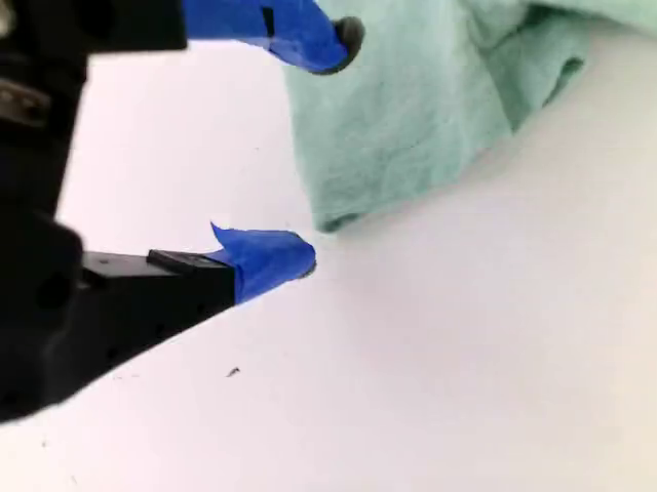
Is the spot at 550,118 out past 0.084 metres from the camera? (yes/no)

yes

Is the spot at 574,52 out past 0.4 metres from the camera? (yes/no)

no

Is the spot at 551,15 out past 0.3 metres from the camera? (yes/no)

no

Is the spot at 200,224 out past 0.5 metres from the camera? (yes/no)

no

